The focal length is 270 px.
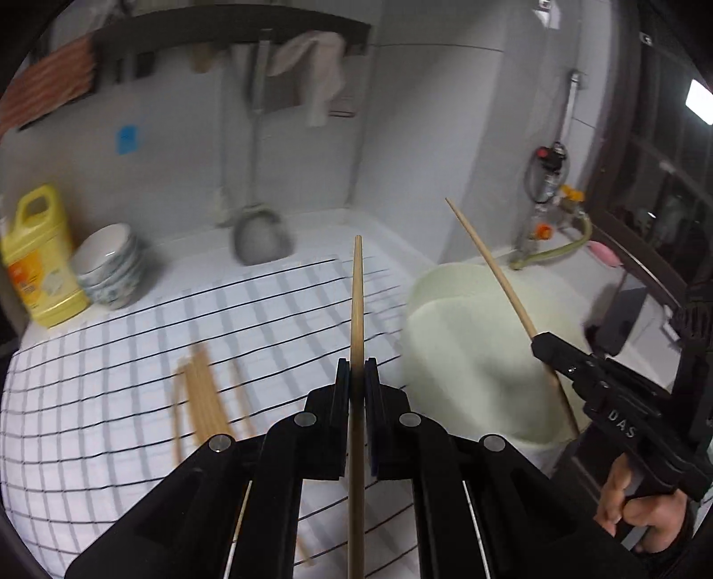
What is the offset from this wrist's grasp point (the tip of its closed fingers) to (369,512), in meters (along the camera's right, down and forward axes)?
(0.011, 0.156, 0.056)

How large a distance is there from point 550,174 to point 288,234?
0.55m

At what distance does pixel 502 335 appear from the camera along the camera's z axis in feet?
1.16

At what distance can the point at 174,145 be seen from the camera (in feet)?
0.97

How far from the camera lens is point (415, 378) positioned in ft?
0.82

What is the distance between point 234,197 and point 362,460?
1.468 feet

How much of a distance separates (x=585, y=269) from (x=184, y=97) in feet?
2.65

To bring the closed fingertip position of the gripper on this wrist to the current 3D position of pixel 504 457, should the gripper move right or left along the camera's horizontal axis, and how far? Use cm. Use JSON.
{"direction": "right", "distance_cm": 4.1}

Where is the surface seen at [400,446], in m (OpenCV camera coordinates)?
(0.013, 0.043, 0.070)

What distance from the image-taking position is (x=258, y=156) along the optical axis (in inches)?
15.49

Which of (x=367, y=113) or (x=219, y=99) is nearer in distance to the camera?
(x=219, y=99)

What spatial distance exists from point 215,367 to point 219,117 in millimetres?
354

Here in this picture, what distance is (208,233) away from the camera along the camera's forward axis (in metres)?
0.42

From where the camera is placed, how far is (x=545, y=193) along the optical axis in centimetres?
43.4

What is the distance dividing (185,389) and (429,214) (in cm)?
41.4

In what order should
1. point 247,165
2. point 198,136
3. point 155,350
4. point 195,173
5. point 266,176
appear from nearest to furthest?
point 155,350
point 198,136
point 195,173
point 247,165
point 266,176

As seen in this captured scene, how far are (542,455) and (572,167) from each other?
526 mm

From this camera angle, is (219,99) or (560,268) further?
(560,268)

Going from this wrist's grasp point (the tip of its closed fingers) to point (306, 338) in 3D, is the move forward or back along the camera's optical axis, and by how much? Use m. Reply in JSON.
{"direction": "forward", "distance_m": 0.199}

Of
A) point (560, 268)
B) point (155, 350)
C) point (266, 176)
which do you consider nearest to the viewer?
point (155, 350)

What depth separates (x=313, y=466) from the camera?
0.07 metres

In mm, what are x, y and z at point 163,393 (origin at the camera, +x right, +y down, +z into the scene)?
(-213, 105, 233)

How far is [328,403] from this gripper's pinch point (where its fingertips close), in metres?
0.04

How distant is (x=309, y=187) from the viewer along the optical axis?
0.49 m

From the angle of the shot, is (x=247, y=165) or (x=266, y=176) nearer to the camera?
(x=247, y=165)

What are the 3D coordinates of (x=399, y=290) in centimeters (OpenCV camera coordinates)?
(6.7, -1.1, 42.9)

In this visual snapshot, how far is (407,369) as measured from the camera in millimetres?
279
